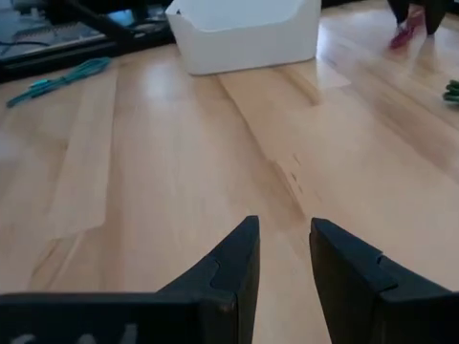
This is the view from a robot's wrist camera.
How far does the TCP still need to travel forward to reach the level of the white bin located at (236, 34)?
317 mm.
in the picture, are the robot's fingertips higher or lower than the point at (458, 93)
Lower.
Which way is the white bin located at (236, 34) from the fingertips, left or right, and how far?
38 mm to the left.
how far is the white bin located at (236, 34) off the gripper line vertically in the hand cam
83 mm up.
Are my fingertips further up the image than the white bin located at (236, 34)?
No.
